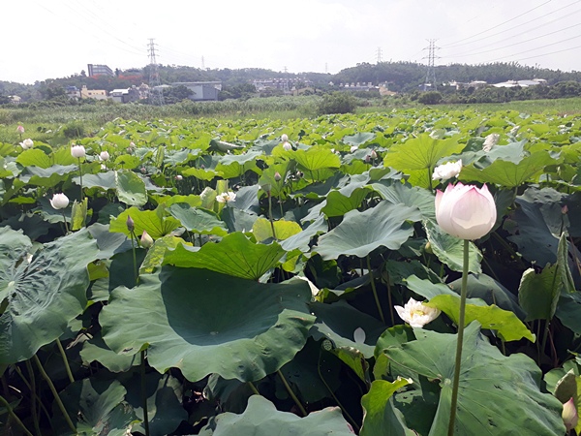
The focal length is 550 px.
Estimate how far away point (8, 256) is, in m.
1.57
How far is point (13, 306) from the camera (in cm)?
135.4
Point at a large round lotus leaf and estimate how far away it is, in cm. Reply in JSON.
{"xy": [209, 323], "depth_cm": 136.6}
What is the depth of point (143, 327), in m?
1.27
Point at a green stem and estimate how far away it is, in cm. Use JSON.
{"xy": [334, 396], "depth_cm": 133.0}
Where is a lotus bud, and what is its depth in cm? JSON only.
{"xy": [466, 210], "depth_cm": 94.5}
